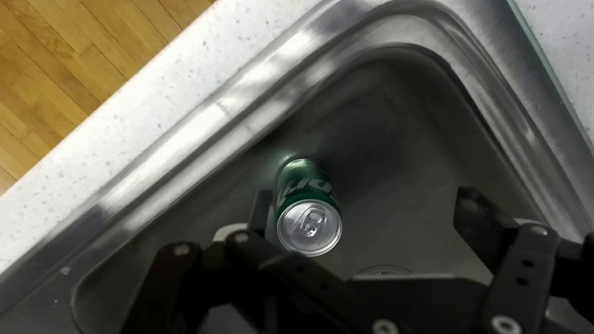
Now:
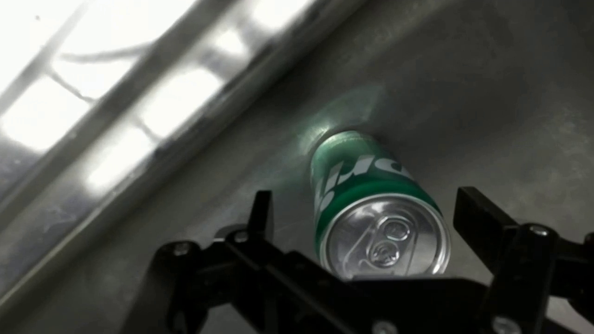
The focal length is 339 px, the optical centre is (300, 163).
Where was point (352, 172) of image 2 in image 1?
[296, 187]
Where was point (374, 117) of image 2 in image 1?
[318, 150]
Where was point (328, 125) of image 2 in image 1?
[291, 154]
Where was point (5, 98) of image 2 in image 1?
[143, 157]
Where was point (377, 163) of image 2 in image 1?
[310, 182]
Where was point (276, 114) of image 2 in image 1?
[258, 147]
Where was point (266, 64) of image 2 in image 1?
[252, 142]
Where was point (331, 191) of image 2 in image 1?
[285, 196]
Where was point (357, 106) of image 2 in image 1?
[308, 144]
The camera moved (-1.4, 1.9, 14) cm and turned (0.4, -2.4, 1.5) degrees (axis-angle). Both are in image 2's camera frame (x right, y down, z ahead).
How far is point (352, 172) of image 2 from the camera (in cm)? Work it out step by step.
Same point in image 1: (296, 187)
Lens distortion: small
Corrected for the turn = (296, 187) rotated by (-0.4, 2.4, -1.5) degrees = (311, 189)
Disparity in x = 311 - 352 = -41 px
Pixels from centre = 311 - 300 = 11 px
Depth = (focal length * move right - pixels from centre * move ahead) / disparity = (339 * (-1.4) - 11 * 14) / (-41) = (-474.6 - 154) / (-41) = -628.6 / (-41) = 15.3 cm
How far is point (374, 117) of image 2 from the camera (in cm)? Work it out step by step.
Same point in image 1: (318, 150)
Lens distortion: small
Corrected for the turn = (318, 150) rotated by (-0.4, 2.4, -1.5) degrees = (332, 152)
Disparity in x = 332 - 374 = -42 px
Pixels from centre = 332 - 300 = 32 px
Depth = (focal length * move right - pixels from centre * move ahead) / disparity = (339 * (-1.4) - 32 * 14) / (-42) = (-474.6 - 448) / (-42) = -922.6 / (-42) = 22.0 cm
